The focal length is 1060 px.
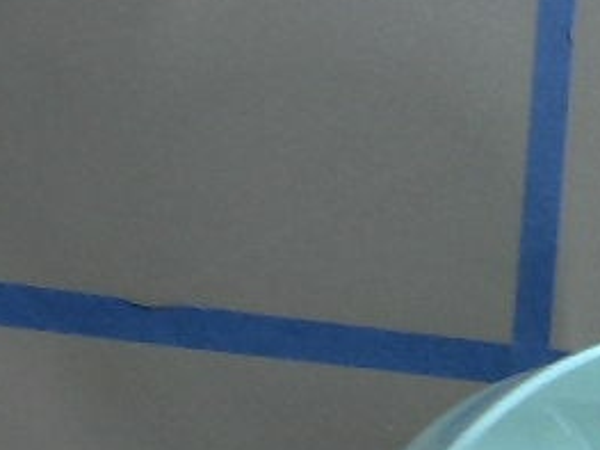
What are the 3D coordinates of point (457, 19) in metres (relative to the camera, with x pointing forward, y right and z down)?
(0.266, 0.040, -0.052)

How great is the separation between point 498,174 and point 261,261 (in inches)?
2.52

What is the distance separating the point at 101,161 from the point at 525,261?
109 millimetres

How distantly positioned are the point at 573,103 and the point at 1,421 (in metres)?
0.161

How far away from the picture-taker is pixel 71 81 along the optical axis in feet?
0.818

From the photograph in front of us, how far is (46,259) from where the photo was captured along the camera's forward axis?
0.249 metres

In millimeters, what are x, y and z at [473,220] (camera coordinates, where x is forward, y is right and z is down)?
(268, 43, -1)

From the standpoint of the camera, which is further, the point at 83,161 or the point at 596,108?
the point at 596,108

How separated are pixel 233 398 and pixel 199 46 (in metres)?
0.085

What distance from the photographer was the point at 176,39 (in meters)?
0.254

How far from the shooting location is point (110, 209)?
252 millimetres

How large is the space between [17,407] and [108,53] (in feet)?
0.283

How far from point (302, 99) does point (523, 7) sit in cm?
6.2

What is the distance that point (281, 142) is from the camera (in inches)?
10.18

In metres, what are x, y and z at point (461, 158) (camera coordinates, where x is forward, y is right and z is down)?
(0.267, 0.041, -0.017)

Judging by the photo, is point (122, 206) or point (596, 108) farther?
point (596, 108)

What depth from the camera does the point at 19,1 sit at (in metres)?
0.247

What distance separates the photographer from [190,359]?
0.838 feet

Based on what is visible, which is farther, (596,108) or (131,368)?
(596,108)

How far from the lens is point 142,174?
0.829 feet

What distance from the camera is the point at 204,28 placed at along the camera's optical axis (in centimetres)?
25.5
